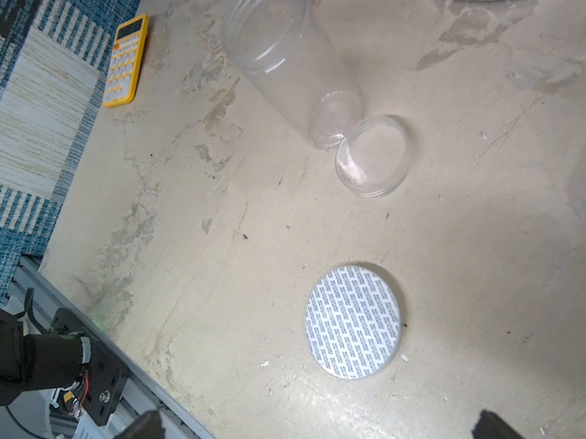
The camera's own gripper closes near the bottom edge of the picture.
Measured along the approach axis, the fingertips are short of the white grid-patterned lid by 0.143 m.
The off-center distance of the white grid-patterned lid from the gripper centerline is 0.027 m right.
